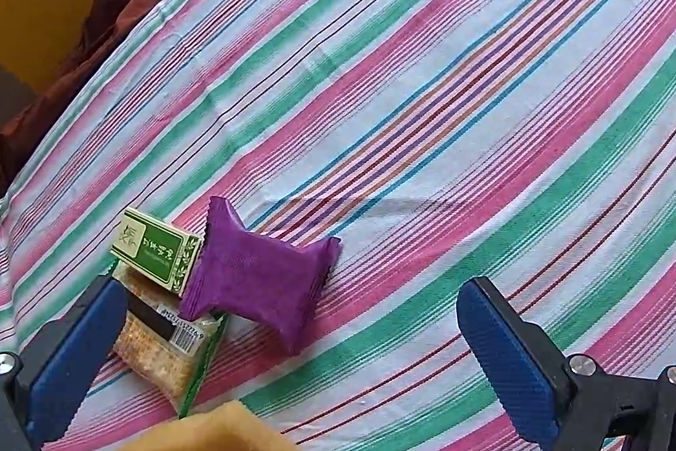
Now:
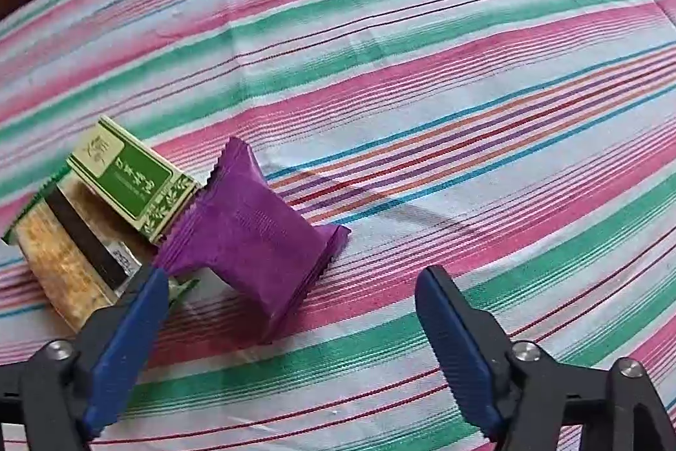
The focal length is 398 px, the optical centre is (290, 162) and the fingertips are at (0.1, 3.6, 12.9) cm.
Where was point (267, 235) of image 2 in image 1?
[252, 270]
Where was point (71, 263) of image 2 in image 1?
[135, 331]
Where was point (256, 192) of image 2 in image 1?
[236, 237]
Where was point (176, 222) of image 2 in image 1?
[190, 277]
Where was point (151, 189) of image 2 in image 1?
[171, 255]
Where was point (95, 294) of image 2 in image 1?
[157, 348]
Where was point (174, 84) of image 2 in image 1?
[179, 159]
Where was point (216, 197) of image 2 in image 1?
[211, 249]
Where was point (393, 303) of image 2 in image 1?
[392, 294]
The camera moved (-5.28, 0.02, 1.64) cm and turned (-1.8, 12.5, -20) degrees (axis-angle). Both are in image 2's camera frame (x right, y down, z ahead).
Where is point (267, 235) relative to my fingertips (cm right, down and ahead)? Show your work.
Same point in image 1: (252, 270)
Lens distortion: small
With the camera's turn undone = (252, 270) rotated by (1.8, -12.5, 20) degrees = (128, 227)
Disparity in x = 128 - 267 = -139 px
Pixels from centre = 128 - 290 = -162 px
Depth = (focal length * move right - pixels from centre * move ahead) / disparity = (398 * (-5.28) - (-162) * 1.64) / (-139) = (-2101.44 - (-265.68)) / (-139) = -1835.76 / (-139) = 13.2 cm
Right of the camera = (x - centre x) * depth / focal length = (267 - 290) * 13.2 / 398 = -0.8 cm
Down from the camera = (y - centre y) * depth / focal length = (235 - 162) * 13.2 / 398 = 2.4 cm
From the fingertips = (right, down, depth) - fingertips = (-0.8, 2.4, 13.2) - (0.1, 3.6, 12.9) = (-0.9, -1.2, 0.3) cm
If I closed now, would that point be between the fingertips? maybe
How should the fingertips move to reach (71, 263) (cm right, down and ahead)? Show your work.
Same point in image 1: (135, 331)
Lens distortion: large, but it mostly cancels out here
With the camera's turn undone = (135, 331) rotated by (1.8, -12.5, 20) degrees = (-28, 252)
Disparity in x = -28 - 71 = -99 px
Pixels from centre = -28 - 290 = -318 px
Depth = (focal length * move right - pixels from centre * move ahead) / disparity = (398 * (-5.28) - (-318) * 1.64) / (-99) = (-2101.44 - (-521.52)) / (-99) = -1579.92 / (-99) = 16.0 cm
Right of the camera: about -10.1 cm
Down from the camera: about 4.7 cm
From the fingertips = (right, down, depth) - fingertips = (-10.1, 4.7, 16.0) - (0.1, 3.6, 12.9) = (-10.2, 1.1, 3.1) cm
If I closed now, would that point be between the fingertips? no
